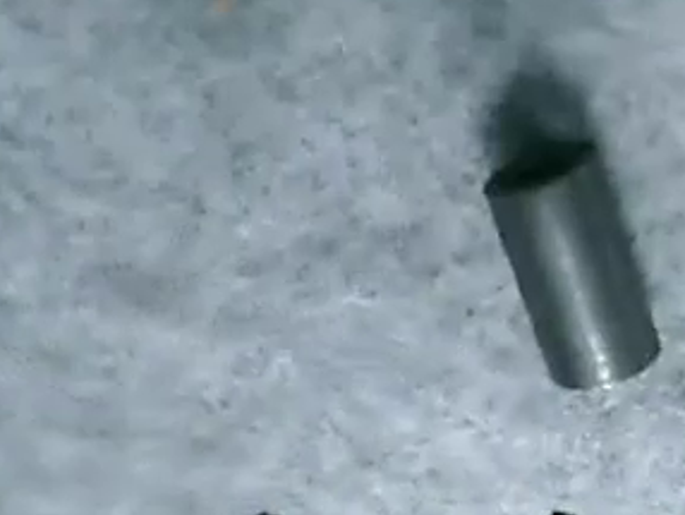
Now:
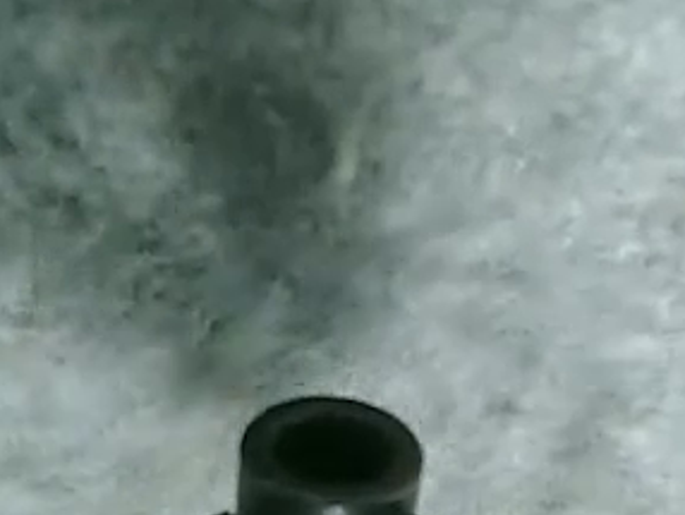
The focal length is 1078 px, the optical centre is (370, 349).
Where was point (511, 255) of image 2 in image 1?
out of view
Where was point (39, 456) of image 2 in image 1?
out of view
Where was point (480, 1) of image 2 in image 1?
out of view
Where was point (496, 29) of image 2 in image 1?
out of view
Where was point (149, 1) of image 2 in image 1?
out of view
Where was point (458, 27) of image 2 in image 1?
out of view
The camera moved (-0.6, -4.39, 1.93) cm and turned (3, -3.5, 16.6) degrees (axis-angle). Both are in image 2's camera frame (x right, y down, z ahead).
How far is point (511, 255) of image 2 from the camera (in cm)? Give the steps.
Match in image 1: out of view, so can't triangulate
Depth by eye ≈ 13.1 cm
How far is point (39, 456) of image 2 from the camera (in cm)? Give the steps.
Match in image 1: out of view, so can't triangulate
Depth by eye ≈ 14.5 cm
